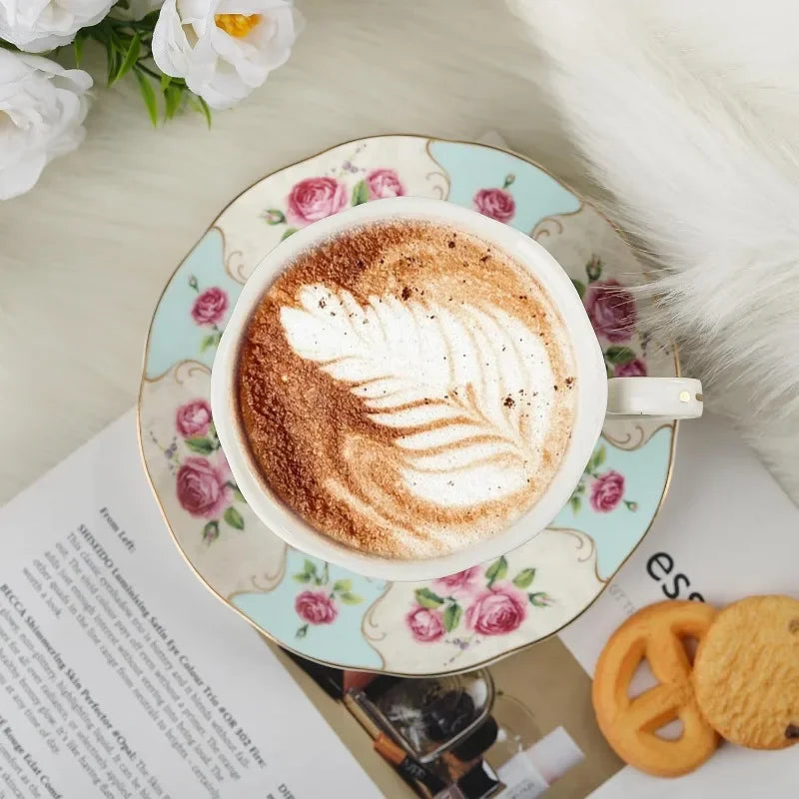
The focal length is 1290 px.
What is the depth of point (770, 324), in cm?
33.8
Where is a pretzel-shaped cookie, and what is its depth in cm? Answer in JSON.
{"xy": [660, 699], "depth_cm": 35.7}
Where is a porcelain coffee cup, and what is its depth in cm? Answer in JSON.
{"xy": [586, 400], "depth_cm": 31.8}
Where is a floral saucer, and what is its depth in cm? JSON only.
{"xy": [335, 591], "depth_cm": 35.0}
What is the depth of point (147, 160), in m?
0.373
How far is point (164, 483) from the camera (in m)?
0.347
